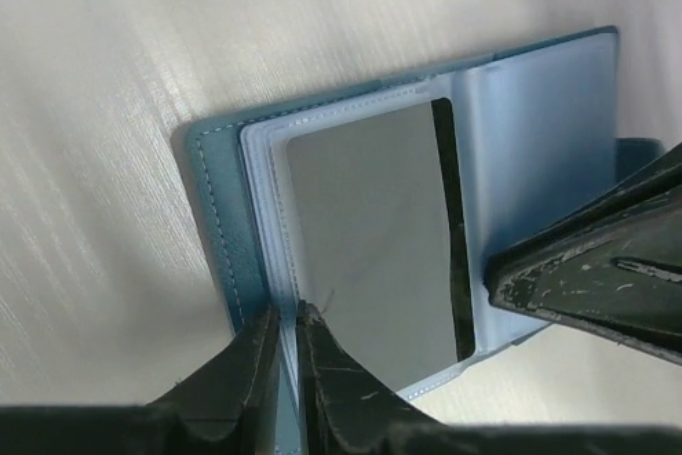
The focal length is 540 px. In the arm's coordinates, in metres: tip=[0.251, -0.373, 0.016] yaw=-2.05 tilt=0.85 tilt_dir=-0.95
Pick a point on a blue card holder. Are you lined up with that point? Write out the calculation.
Blue card holder: pixel (524, 137)
Where the gripper would land if it went straight down: (278, 315)
Offset right in the picture ≈ 0.081 m
Offset up in the picture ≈ 0.051 m
Picture right, in the arm's axes = (cos(yaw), sin(yaw)) = (cos(-2.05), sin(-2.05)) = (-0.461, -0.887)
Picture up, in the arm's axes = (-sin(yaw), cos(yaw)) = (0.887, -0.461)
Move = offset right * picture right + offset up * picture up = 0.081 * (-0.461, -0.887) + 0.051 * (0.887, -0.461) = (0.008, -0.095) m
Goal = tip + move = (0.251, -0.373) + (0.008, -0.095) = (0.259, -0.468) m
Distance to move = sqrt(0.008^2 + (-0.095)^2) = 0.095 m
Lined up (within 0.02 m)? 0.095 >= 0.02, so no
